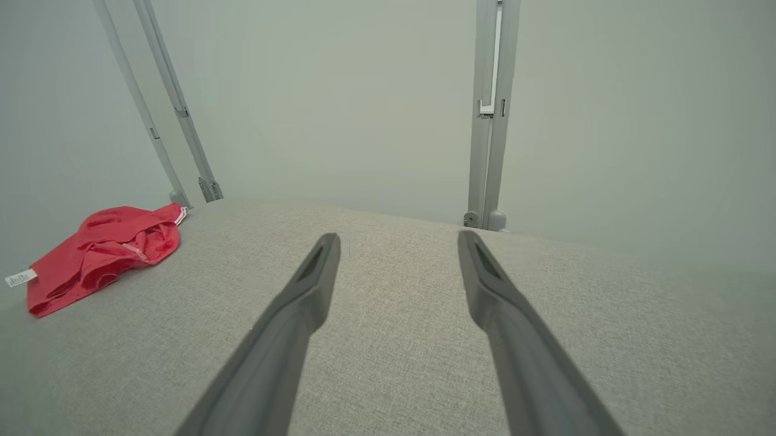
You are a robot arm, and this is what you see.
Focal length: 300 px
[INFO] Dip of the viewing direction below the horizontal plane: 29 deg
